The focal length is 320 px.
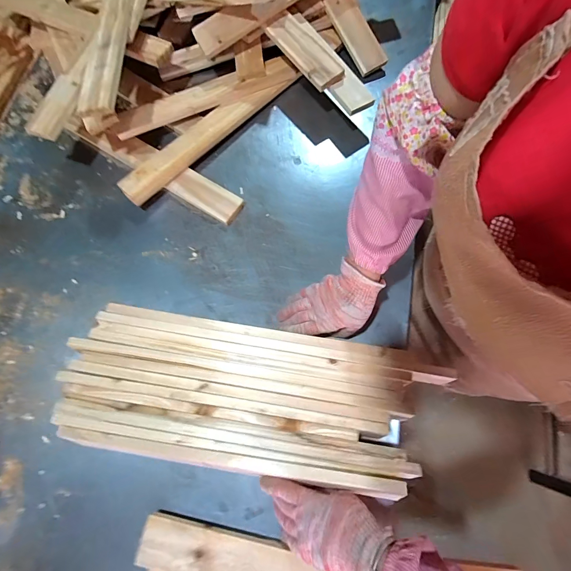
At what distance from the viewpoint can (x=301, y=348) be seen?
1.615ft

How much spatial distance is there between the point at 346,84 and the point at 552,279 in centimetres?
57.1

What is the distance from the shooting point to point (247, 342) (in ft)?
1.63

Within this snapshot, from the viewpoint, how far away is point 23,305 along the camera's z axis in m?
0.58

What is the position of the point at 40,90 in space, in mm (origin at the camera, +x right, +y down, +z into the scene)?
(-559, -445, 736)

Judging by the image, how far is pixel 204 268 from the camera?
1.971ft

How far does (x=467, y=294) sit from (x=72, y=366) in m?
0.54

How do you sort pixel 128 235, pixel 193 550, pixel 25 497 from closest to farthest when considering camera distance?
pixel 193 550 → pixel 25 497 → pixel 128 235

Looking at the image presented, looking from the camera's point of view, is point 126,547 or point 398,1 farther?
point 398,1

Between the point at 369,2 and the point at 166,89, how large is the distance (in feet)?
1.67

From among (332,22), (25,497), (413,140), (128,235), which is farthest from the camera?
(332,22)

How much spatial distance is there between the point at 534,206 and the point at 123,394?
52.6 centimetres

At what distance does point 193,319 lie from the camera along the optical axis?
0.51 metres

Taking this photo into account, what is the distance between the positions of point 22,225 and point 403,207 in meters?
0.70

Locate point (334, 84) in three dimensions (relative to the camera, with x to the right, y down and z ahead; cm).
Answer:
(9.4, -38.5, 62.0)

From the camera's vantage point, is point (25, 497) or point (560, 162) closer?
point (560, 162)

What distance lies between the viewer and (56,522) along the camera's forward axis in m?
0.47

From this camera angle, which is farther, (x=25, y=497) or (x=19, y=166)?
(x=19, y=166)

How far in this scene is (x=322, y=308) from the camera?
0.50 meters

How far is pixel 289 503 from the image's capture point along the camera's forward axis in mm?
424

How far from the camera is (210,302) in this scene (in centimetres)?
58.1

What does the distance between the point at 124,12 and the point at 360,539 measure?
90.3 cm

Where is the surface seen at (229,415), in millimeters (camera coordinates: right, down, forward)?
(-81, 188, 466)
